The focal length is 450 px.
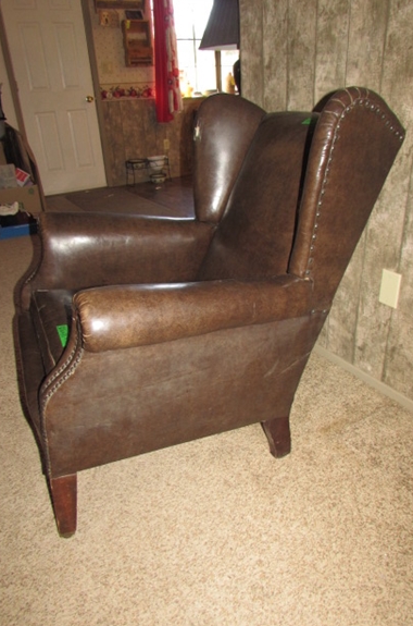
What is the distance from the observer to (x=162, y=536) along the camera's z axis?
1146 millimetres

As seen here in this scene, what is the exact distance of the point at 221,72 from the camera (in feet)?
20.4

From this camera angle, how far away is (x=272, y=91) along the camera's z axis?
1.82 meters

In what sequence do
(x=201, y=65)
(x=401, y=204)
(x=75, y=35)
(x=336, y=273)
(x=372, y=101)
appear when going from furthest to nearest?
(x=201, y=65) → (x=75, y=35) → (x=401, y=204) → (x=336, y=273) → (x=372, y=101)

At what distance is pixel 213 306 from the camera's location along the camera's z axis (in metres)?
0.95

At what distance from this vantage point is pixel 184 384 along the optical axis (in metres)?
1.05

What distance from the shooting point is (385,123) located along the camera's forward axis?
3.13ft

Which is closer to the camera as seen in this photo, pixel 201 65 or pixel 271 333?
pixel 271 333

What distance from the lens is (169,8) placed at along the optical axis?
5022 mm

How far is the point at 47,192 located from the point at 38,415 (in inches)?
189

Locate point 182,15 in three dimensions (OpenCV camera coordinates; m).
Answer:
(-0.32, -3.86, 5.80)

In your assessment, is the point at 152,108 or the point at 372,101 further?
the point at 152,108

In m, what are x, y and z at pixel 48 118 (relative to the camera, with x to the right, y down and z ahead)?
(-1.78, -2.19, 5.01)

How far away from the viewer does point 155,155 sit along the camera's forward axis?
5.77 meters

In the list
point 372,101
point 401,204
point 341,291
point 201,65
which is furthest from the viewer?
point 201,65

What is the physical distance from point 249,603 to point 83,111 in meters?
5.36

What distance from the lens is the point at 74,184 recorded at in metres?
5.41

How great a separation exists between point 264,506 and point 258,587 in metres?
0.23

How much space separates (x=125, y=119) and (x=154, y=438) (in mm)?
5122

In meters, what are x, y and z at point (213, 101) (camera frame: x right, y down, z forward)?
(0.02, -0.71, 1.49)

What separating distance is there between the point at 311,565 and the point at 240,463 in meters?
0.37

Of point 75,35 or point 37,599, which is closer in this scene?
point 37,599

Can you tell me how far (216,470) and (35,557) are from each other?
0.53 metres
